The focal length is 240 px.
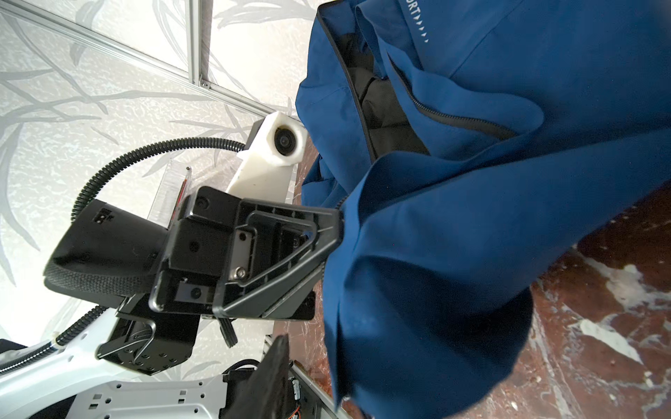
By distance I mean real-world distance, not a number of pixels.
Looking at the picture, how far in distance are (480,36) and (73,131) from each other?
37.08 inches

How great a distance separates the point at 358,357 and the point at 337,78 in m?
0.355

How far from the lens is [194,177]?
0.767 meters

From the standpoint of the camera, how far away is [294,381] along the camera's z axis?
0.484m

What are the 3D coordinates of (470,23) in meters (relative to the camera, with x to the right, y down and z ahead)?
(0.115, -0.142, 0.190)

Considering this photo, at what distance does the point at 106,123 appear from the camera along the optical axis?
68.5cm

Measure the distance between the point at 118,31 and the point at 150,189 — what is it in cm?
42.9

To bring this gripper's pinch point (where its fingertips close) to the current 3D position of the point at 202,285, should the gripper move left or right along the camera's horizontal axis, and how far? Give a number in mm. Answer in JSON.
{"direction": "left", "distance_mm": 73}

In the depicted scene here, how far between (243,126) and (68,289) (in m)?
0.811

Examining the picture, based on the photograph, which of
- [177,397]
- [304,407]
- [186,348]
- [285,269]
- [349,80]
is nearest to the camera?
[285,269]

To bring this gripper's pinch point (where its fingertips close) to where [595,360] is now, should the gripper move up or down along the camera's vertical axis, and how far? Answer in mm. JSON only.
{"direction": "down", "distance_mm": 38}

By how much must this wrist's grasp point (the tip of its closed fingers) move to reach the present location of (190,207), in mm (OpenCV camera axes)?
(-78, -53, 42)

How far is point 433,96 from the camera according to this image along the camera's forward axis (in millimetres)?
195

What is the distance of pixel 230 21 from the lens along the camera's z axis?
61.3 centimetres

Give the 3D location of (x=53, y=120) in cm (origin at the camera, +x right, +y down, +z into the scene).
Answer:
(-73.4, -23.0, 63.3)

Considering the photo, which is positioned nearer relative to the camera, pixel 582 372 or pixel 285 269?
pixel 285 269

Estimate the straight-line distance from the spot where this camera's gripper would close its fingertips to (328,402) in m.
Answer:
0.379

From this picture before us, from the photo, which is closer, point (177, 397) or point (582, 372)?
point (582, 372)

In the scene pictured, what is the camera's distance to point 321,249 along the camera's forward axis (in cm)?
10.9

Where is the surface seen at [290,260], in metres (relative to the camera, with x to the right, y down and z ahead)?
(-0.018, 0.023, 0.118)

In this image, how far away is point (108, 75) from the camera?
707 millimetres

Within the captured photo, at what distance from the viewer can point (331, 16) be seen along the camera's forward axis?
0.334 metres

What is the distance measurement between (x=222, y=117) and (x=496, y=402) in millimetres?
944

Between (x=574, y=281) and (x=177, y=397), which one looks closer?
(x=574, y=281)

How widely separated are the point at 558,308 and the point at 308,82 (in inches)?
15.17

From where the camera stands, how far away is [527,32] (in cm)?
16.2

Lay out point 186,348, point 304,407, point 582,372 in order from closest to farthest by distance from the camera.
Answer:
point 582,372 → point 186,348 → point 304,407
